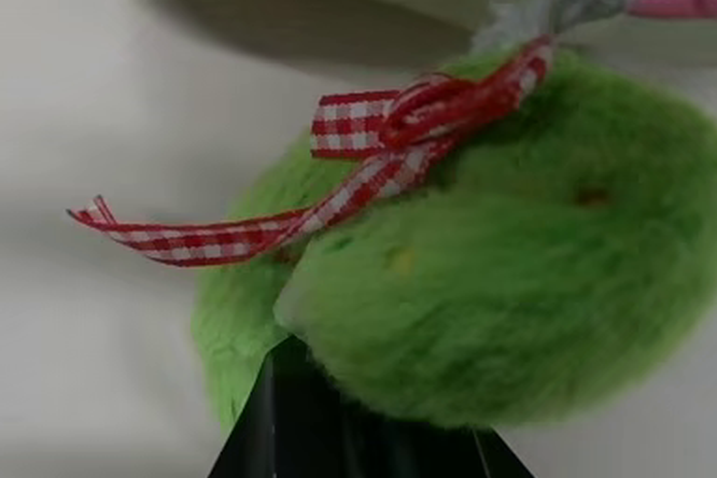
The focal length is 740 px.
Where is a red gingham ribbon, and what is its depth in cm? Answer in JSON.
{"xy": [398, 131], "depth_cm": 7.0}
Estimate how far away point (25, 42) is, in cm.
11.1
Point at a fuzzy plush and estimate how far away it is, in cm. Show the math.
Location: (501, 295)
Opposite edges: (421, 189), (558, 416)
Size in the image = sqrt((558 - 421)^2 + (416 - 189)^2) = 265 px
Actual size ≈ 2.3 cm
Distance from the camera = focal length * actual size / size in the image = 740 * 2.3 / 265 = 6.4 cm
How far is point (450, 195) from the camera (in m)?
0.07
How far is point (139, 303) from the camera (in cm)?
11.3
